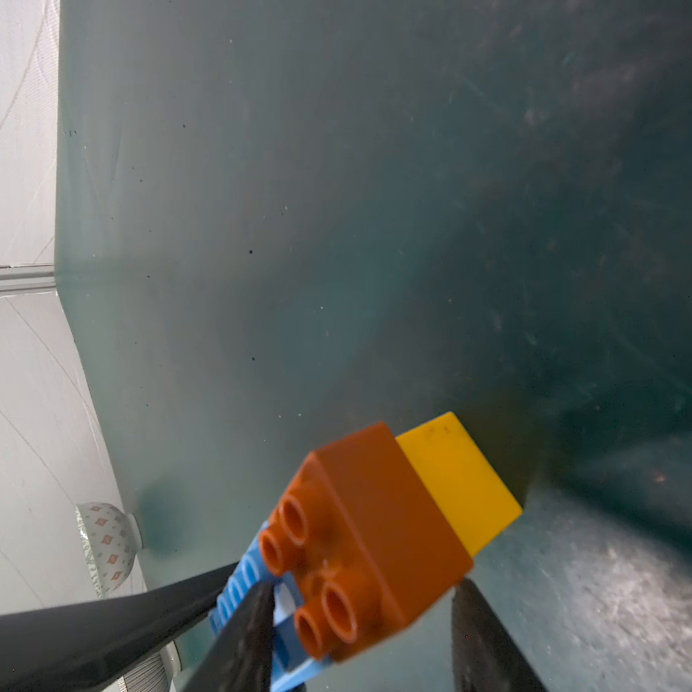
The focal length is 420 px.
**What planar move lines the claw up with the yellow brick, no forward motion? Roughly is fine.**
0.03 m to the right, 0.02 m up

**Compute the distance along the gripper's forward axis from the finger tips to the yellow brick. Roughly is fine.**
0.02 m

